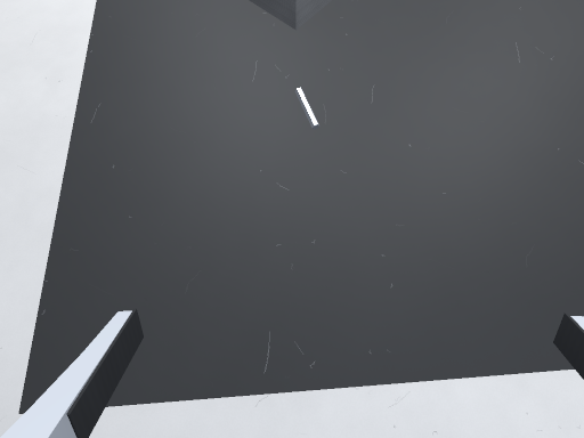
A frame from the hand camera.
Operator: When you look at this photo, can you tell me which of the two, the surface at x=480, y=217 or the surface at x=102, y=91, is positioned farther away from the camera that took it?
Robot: The surface at x=102, y=91
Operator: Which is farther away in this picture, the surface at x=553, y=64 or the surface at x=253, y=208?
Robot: The surface at x=553, y=64
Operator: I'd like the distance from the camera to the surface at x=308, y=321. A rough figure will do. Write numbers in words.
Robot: Twenty-two centimetres
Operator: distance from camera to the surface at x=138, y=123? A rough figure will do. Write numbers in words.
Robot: Twenty-seven centimetres
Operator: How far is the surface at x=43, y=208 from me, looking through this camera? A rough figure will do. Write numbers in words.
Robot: Twenty-five centimetres
